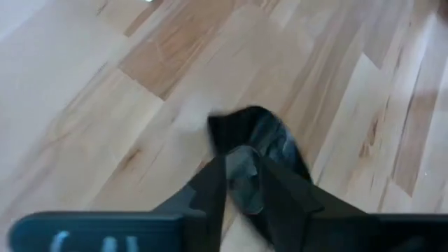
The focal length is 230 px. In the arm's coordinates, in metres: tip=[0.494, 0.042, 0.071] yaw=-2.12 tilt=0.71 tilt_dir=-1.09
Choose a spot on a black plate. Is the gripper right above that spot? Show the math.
Black plate: at (255, 150)
Where the gripper would land: (212, 172)
Error right in the image ≈ 0.020 m
Error up in the image ≈ 0.013 m
Image right, in the arm's axes = (cos(yaw), sin(yaw)) = (cos(-2.12), sin(-2.12)) = (-0.522, -0.853)
Image up, in the arm's axes = (-sin(yaw), cos(yaw)) = (0.853, -0.522)
Move = error right · image right + error up · image up = 0.020 · (-0.522, -0.853) + 0.013 · (0.853, -0.522) = (0.001, -0.024) m
New position = tip + move = (0.494, 0.042) + (0.001, -0.024) = (0.495, 0.018) m
Distance to move = √(0.001² + (-0.024)²) = 0.024 m
Lined up (within 0.02 m)? 0.024 ≥ 0.02, so no
